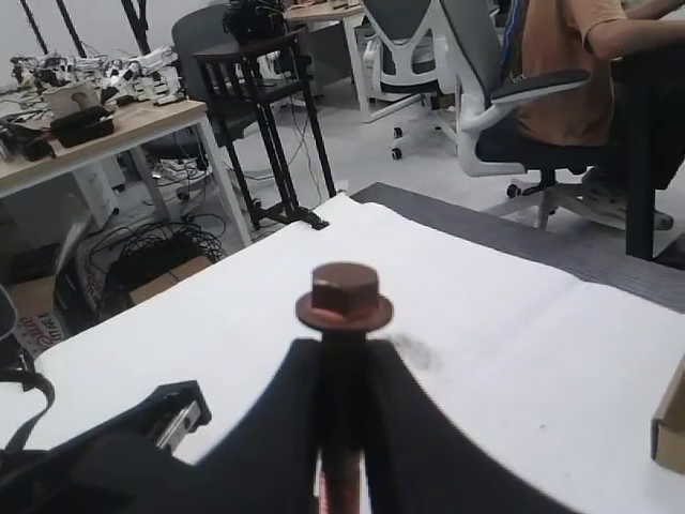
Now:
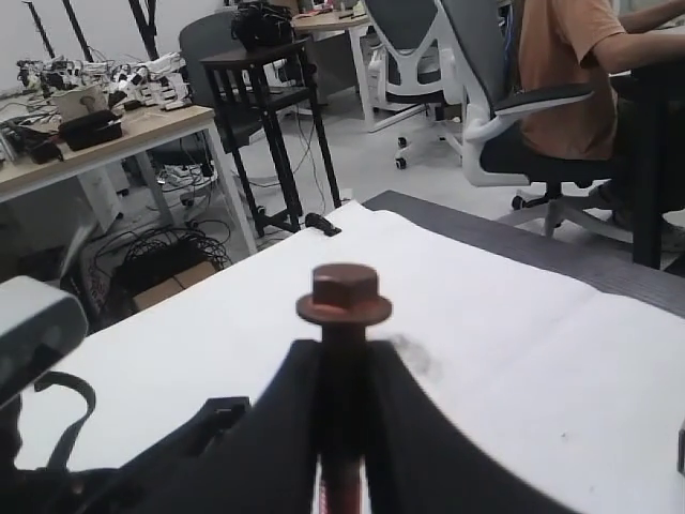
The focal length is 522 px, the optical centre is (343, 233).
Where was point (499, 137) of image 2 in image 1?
[495, 126]
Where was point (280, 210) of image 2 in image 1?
[276, 202]
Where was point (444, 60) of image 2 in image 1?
[438, 49]
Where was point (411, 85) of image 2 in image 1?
[406, 75]
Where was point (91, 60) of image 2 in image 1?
[84, 55]
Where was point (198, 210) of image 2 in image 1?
[194, 204]
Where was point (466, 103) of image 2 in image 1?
[459, 93]
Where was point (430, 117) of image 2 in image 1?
[426, 106]
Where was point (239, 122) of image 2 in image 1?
[232, 115]
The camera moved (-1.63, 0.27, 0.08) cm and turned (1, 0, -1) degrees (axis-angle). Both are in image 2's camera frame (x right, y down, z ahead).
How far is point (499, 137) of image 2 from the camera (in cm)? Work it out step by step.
Match in image 1: (495, 126)
Lens distortion: small
Without the rotation = (495, 126) rotated by (-1, 0, 1) degrees = (496, 138)
Parallax in x = 496 - 499 = -3 px, too small to triangulate
Depth by eye: about 164.9 cm
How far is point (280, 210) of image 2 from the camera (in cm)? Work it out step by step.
Match in image 1: (276, 202)
Lens distortion: small
Without the rotation = (276, 202) rotated by (-1, 0, 1) degrees = (277, 210)
Parallax in x = 277 - 280 = -3 px, too small to triangulate
Depth by eye: about 258.4 cm
